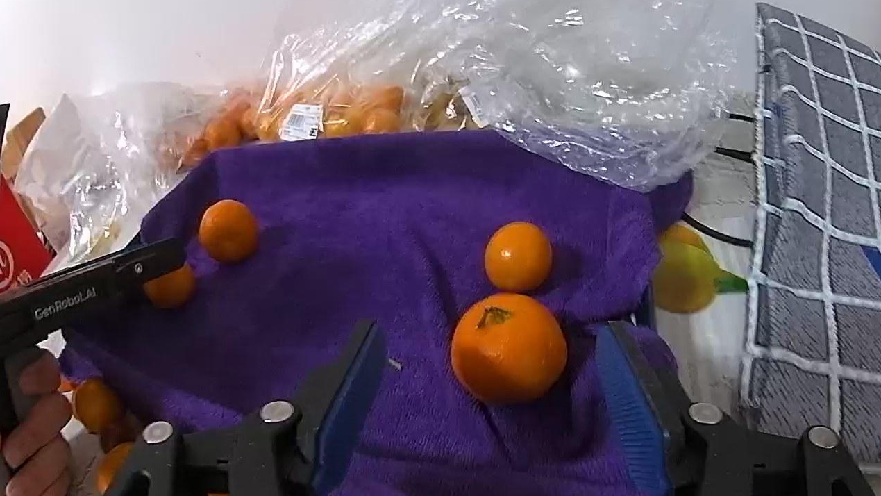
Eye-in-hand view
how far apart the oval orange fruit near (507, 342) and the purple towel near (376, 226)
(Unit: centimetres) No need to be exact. 14
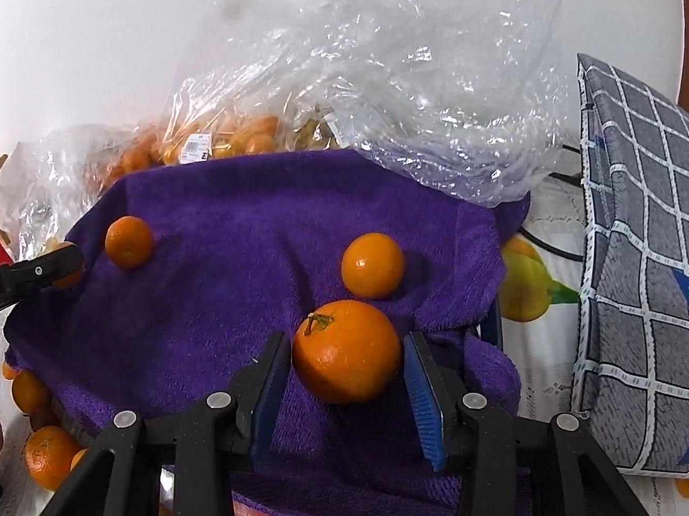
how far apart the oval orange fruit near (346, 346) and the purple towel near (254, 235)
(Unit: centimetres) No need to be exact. 14
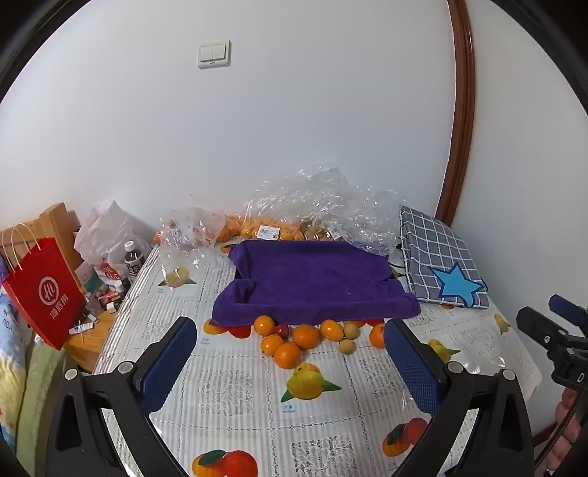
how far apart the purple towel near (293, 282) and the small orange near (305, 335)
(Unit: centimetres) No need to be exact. 15
